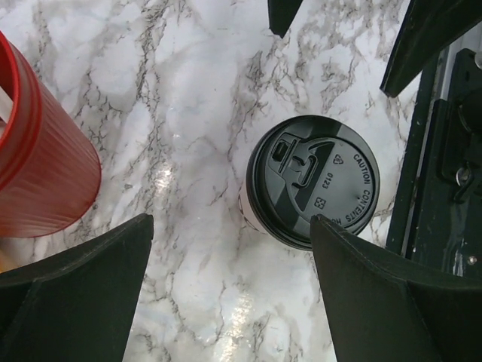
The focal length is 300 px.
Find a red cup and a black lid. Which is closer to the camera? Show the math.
Red cup: at (49, 161), depth ≈ 16.1 cm
Black lid: at (312, 166), depth ≈ 18.4 cm
Comparison: 16.1 < 18.4
Answer: red cup
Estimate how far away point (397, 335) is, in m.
0.067
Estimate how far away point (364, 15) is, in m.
0.383
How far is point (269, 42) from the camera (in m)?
0.340
